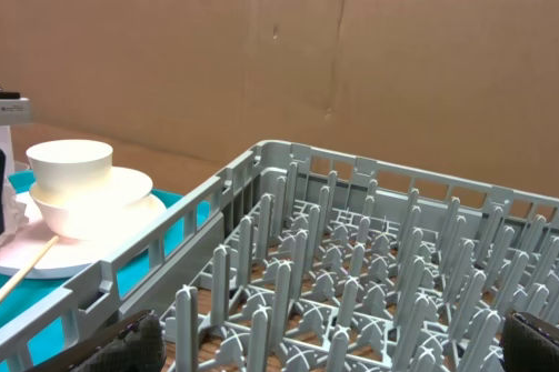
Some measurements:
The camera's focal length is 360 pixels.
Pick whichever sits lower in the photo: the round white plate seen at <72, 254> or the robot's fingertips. The robot's fingertips
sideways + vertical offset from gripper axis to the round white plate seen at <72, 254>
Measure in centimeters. Left: 24.9 centimeters, down: 11.9 centimeters
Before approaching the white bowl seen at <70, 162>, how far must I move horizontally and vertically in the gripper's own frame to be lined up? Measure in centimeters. Left: 26.8 centimeters, down: 4.7 centimeters
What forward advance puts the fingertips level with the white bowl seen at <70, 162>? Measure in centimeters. 27.1 centimeters
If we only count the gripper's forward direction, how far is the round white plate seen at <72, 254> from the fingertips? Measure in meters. 0.214 meters
